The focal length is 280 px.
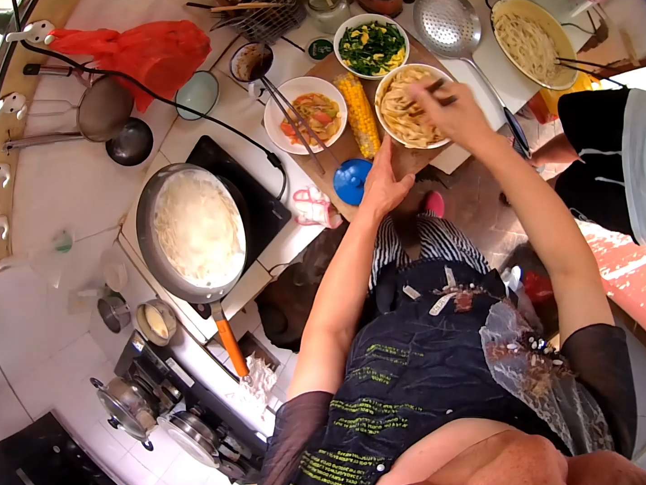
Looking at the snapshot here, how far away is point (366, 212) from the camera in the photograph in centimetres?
42.8

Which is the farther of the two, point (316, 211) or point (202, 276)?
point (202, 276)

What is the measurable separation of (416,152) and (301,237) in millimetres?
312

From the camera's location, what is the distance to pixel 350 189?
0.542 metres

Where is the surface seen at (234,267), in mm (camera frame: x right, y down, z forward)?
(-198, 54, 603)

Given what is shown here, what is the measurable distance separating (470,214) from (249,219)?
1.085 m

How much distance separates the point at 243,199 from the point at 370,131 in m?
0.305

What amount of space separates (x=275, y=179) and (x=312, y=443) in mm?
520

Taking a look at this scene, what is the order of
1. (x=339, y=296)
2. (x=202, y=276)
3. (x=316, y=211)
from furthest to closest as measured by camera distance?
(x=202, y=276)
(x=316, y=211)
(x=339, y=296)

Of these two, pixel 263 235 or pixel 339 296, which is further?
pixel 263 235

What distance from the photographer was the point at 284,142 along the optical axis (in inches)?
20.32

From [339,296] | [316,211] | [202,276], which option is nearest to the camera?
[339,296]

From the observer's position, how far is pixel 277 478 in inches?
6.67

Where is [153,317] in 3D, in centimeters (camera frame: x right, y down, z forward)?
(-58.8, 25.3, 81.2)

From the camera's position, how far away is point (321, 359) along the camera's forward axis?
31.1 centimetres

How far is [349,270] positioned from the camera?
0.392 metres

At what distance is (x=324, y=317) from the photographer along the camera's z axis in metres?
0.361

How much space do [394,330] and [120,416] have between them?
0.988m

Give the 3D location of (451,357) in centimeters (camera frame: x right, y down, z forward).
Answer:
(12.2, 10.5, 22.5)

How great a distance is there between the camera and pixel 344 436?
195 millimetres

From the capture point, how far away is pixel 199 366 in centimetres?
83.9

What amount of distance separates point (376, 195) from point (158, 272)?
569 millimetres

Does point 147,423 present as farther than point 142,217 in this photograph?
Yes
